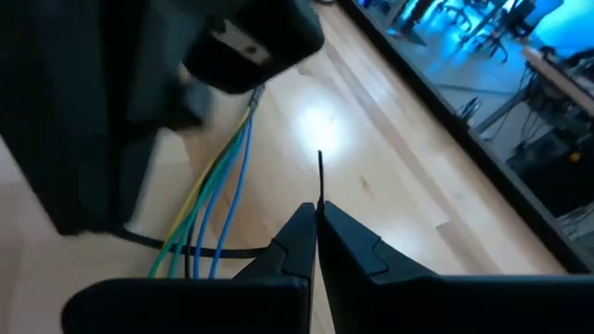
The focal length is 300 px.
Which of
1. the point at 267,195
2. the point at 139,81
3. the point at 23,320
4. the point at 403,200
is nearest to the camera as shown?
the point at 139,81

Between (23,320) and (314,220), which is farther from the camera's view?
(23,320)

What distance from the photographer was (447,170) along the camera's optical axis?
1.089ft

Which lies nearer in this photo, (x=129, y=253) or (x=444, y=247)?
(x=129, y=253)

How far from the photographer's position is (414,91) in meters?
0.427

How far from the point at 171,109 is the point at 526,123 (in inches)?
108.63

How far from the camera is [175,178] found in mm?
181

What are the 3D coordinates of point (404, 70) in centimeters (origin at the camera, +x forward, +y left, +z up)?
(43.8, -15.6, 13.9)

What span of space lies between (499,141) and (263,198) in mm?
2689

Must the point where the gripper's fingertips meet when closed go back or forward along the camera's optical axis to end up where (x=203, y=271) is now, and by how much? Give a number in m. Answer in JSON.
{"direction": "forward", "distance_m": 0.047}

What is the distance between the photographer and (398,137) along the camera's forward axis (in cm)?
32.8

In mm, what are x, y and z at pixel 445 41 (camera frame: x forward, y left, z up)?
(3535, -1755, 1476)

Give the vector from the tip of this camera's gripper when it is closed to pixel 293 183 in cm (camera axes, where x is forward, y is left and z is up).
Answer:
(11.2, 1.3, 0.6)

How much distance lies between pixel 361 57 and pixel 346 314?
403 millimetres

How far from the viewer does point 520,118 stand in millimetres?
2261

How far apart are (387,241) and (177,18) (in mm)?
202

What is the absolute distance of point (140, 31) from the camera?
68mm

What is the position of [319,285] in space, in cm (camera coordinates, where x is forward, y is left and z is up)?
(18.0, -1.4, -7.1)

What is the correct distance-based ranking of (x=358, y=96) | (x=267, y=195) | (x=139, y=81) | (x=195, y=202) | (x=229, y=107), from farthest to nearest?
(x=358, y=96) > (x=229, y=107) > (x=267, y=195) > (x=195, y=202) > (x=139, y=81)

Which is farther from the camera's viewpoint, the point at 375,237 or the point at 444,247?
the point at 444,247

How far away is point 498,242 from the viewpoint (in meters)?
0.290

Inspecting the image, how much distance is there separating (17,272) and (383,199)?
229 millimetres

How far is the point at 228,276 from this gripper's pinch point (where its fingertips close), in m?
0.080

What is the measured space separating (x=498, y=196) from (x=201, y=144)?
1.100 feet

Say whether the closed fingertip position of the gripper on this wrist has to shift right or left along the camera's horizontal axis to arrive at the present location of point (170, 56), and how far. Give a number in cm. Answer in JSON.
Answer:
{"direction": "left", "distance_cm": 4.2}

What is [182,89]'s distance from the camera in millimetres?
76

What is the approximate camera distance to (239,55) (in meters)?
0.147
